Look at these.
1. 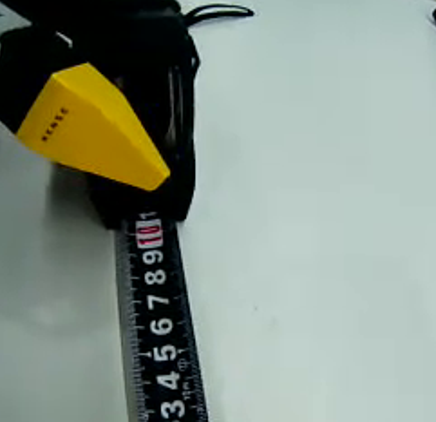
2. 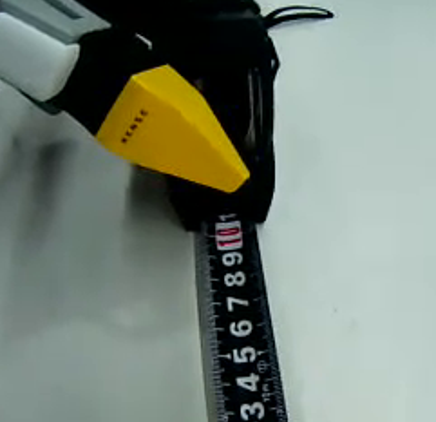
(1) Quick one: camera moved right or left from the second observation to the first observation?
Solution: right
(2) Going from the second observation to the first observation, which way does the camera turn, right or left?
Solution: right
